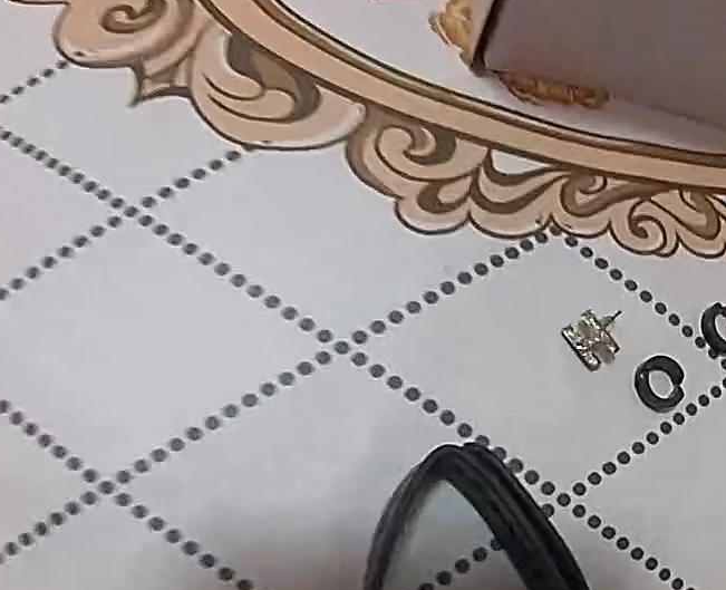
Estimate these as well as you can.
**Question:** which one is more distant the spot at x=602, y=562 or the spot at x=339, y=75
Reply in plain English.
**Answer:** The spot at x=339, y=75 is further away.

**Question:** Which one is closer up, the spot at x=723, y=182 or the spot at x=344, y=504? Reply in plain English.
**Answer:** The spot at x=344, y=504 is in front.

**Question:** Find the distance between the spot at x=282, y=65 and the camera. No need to be exact. Reply in plain English.
**Answer:** Depth: 0.18 m.

**Question:** For this image, determine the depth of the spot at x=347, y=267. No need to be exact. Reply in plain English.
**Answer:** About 0.16 m.

**Question:** If you measured straight from the spot at x=723, y=182 to the spot at x=358, y=230 with a ruler, what would you get? No need to be exact. Reply in plain English.
**Answer:** I get 0.11 m.

**Question:** Give me the direct distance from the spot at x=602, y=562 to the spot at x=344, y=504. No need to be exact. Reply in plain English.
**Answer:** Around 0.06 m.

**Question:** Checking: how far is the spot at x=358, y=230 from my camera right now? No need to be exact. Reply in plain English.
**Answer:** About 0.17 m.

**Question:** distance from the spot at x=347, y=267 to the spot at x=282, y=65? No need to be exact. Reply in plain English.
**Answer:** I'd say 0.06 m.

